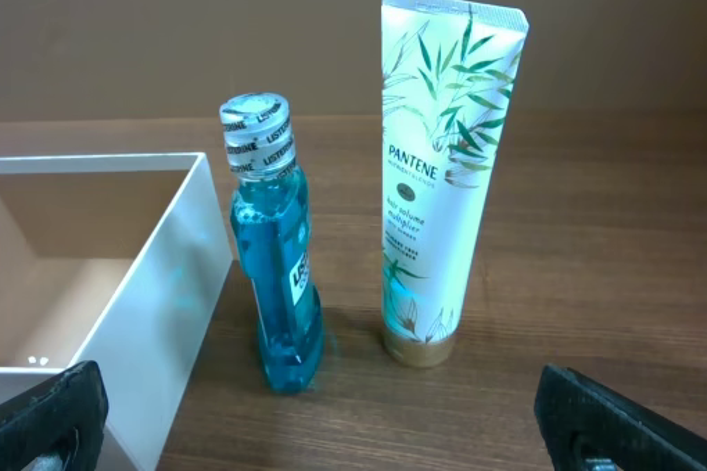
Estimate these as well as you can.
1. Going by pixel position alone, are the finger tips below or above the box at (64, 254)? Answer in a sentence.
The finger tips appear below the box at (64, 254) in the photo.
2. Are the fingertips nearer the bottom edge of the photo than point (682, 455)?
No.
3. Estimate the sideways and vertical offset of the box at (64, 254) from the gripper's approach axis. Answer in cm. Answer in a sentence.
The in-plane displacement from the gripper axis to the box at (64, 254) amounts to 23.9 cm to the left and 12.0 cm down.
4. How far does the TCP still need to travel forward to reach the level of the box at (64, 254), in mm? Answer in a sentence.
Along where the gripper points, the separation between its tips and the box at (64, 254) is 273 mm.
